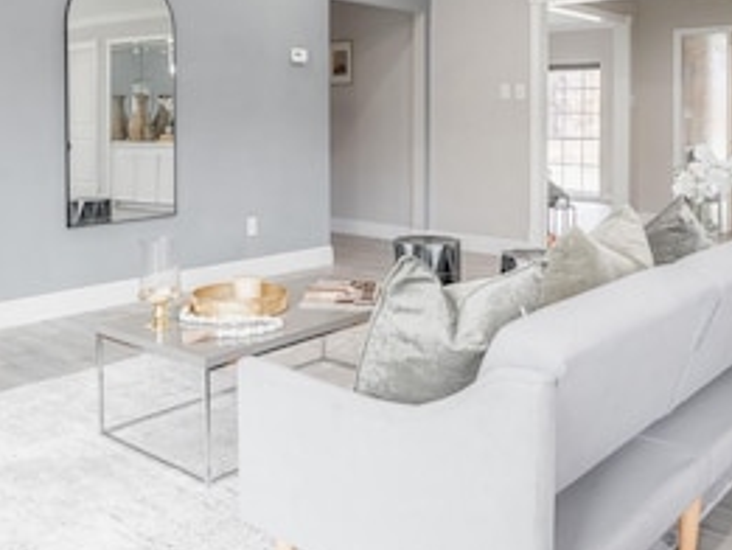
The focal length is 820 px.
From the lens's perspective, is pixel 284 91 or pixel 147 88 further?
pixel 284 91

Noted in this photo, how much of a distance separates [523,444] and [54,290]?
13.0 ft

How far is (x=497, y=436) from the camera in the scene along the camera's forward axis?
5.13 feet

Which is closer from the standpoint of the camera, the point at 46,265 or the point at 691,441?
the point at 691,441

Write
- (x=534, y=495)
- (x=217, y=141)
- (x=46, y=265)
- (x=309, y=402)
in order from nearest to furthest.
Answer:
1. (x=534, y=495)
2. (x=309, y=402)
3. (x=46, y=265)
4. (x=217, y=141)

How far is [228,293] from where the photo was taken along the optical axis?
3134mm

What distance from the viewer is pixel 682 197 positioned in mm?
3020

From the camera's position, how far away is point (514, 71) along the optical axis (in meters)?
7.15

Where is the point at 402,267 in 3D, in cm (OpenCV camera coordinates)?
(8, -2, 188)

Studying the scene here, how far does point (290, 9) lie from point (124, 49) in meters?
1.61

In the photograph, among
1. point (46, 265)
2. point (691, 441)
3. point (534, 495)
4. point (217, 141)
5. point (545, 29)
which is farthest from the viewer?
point (545, 29)

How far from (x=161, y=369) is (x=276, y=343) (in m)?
1.29

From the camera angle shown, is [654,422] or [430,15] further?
[430,15]

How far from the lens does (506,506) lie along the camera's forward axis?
1583 millimetres

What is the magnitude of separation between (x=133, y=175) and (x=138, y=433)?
2460 mm

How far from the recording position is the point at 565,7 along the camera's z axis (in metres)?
7.65

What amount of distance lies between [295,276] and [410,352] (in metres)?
4.56

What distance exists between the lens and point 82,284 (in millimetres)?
4995

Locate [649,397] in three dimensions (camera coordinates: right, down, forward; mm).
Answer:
(660, 276, 2045)

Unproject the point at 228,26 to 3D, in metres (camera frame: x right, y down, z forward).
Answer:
(-0.99, -1.78, 5.66)

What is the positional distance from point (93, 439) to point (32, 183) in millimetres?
2125

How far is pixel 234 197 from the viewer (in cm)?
592

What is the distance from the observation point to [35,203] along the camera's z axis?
4.67 m
